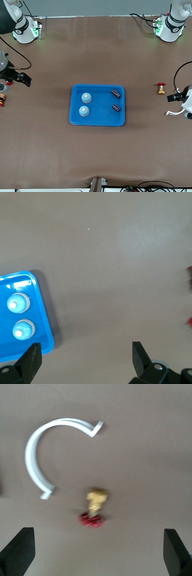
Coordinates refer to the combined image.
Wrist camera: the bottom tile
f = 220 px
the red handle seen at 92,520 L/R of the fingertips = left
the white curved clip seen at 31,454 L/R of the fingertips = left
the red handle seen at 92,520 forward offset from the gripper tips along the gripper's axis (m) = 0.280
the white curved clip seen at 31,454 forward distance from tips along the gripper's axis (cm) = 27.0
